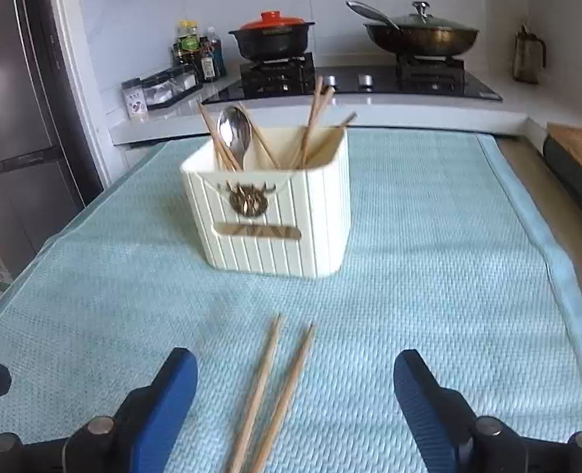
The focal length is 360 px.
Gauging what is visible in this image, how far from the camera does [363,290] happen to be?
1.191 feet

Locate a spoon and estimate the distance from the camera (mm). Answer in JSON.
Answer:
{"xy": [235, 131], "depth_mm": 430}

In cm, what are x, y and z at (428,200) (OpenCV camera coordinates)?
(19.8, -5.3, 49.4)

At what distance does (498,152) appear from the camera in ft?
1.960

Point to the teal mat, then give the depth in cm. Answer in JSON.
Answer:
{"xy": [417, 261], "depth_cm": 38.2}

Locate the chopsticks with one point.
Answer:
(309,120)

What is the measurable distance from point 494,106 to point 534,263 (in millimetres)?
488

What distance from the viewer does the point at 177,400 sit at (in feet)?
0.309

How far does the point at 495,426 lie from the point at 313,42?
132.8 cm

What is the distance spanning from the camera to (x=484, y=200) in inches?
18.85

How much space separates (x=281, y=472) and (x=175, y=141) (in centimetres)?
79.4

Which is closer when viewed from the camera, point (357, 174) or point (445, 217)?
point (445, 217)

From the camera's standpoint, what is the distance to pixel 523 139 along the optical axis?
2.168 feet

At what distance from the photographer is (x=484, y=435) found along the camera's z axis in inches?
2.54

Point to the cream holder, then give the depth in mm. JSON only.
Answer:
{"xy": [271, 214], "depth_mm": 348}

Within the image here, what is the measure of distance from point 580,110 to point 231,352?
3.236ft

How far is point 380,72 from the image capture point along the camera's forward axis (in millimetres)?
991

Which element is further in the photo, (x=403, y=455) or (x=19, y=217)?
(x=19, y=217)

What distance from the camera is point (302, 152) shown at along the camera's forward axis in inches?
15.96

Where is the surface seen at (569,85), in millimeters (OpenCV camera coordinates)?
(769, -435, 716)
